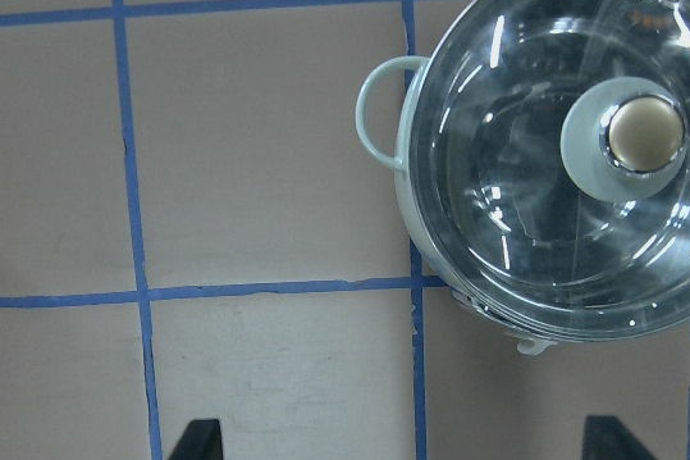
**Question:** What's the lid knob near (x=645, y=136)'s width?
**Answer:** 3.7 centimeters.

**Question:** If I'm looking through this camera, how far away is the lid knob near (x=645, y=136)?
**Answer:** 29.8 centimeters.

